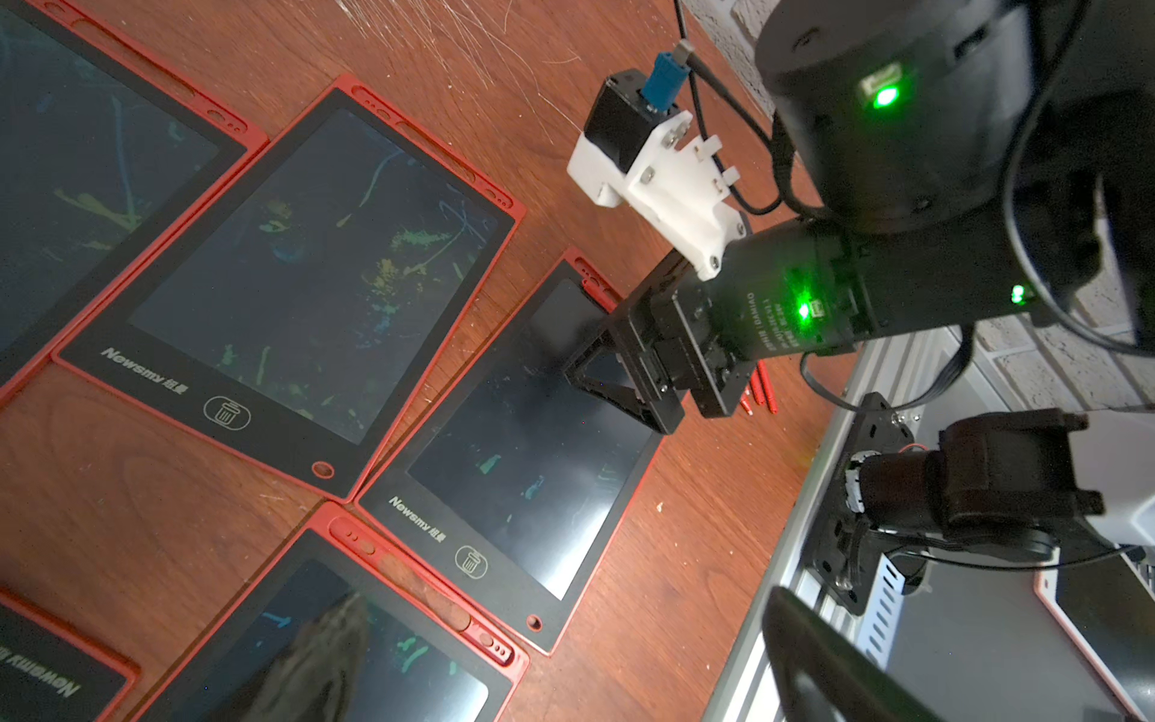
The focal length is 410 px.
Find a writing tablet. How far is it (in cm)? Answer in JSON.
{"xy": [503, 490], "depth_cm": 25.1}
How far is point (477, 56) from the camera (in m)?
0.318
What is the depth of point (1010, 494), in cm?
25.8
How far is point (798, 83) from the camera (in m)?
0.117
